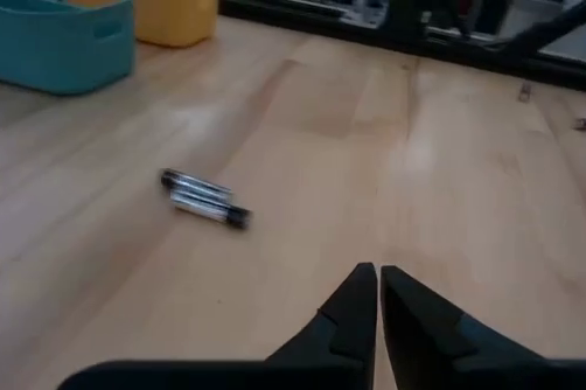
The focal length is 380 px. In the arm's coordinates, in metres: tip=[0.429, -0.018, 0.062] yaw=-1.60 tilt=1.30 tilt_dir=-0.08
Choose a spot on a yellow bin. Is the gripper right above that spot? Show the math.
Yellow bin: at (176, 22)
Spot straight below the gripper: (340, 389)
Offset right in the image ≈ -0.175 m
Offset up in the image ≈ 0.336 m
Image right, in the arm's axes = (cos(yaw), sin(yaw)) = (cos(-1.60), sin(-1.60)) = (-0.029, -1.000)
Image up, in the arm's axes = (-sin(yaw), cos(yaw)) = (1.000, -0.029)
Move = offset right · image right + offset up · image up = -0.175 · (-0.029, -1.000) + 0.336 · (1.000, -0.029) = (0.341, 0.165) m
New position = tip + move = (0.429, -0.018) + (0.341, 0.165) = (0.770, 0.147) m
Distance to move = √(0.341² + 0.165²) = 0.379 m
Lined up (within 0.02 m)? 0.379 ≥ 0.02, so no
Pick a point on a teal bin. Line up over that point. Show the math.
Teal bin: at (51, 47)
Spot straight below the gripper: (340, 389)
Offset right in the image ≈ -0.209 m
Offset up in the image ≈ 0.195 m
Image right, in the arm's axes = (cos(yaw), sin(yaw)) = (cos(-1.60), sin(-1.60)) = (-0.029, -1.000)
Image up, in the arm's axes = (-sin(yaw), cos(yaw)) = (1.000, -0.029)
Move = offset right · image right + offset up · image up = -0.209 · (-0.029, -1.000) + 0.195 · (1.000, -0.029) = (0.201, 0.203) m
New position = tip + move = (0.429, -0.018) + (0.201, 0.203) = (0.630, 0.185) m
Distance to move = √(0.201² + 0.203²) = 0.286 m
Lined up to begin with (within 0.02 m)? 0.286 ≥ 0.02, so no
